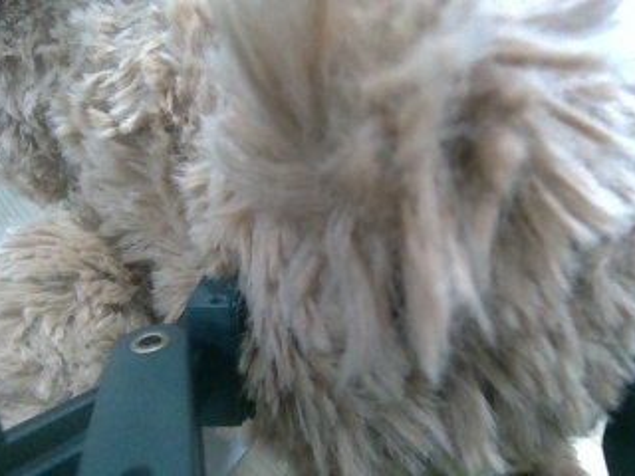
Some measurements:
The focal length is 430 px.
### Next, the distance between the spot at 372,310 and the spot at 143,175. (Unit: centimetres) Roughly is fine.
6 centimetres

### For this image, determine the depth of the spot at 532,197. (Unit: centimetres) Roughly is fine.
6 centimetres

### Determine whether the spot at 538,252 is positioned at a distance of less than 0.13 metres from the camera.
Yes

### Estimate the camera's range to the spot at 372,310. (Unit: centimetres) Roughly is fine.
7 centimetres

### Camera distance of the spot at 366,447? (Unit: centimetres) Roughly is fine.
7 centimetres

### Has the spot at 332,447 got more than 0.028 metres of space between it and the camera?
Yes

